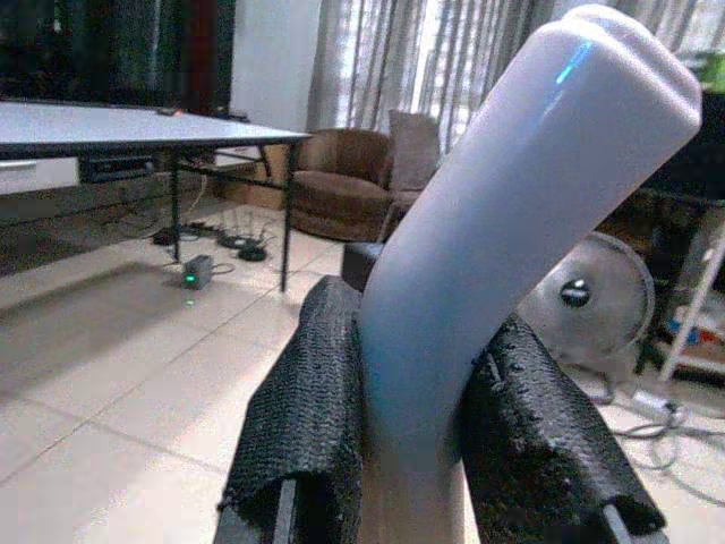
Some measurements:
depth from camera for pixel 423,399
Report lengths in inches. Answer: About 2.8 inches.
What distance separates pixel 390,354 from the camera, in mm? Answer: About 71 millimetres.
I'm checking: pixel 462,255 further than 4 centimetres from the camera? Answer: Yes.
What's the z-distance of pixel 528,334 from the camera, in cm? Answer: About 7.4 centimetres.
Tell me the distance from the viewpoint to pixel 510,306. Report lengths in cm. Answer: About 6.9 centimetres.
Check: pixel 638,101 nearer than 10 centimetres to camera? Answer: Yes.
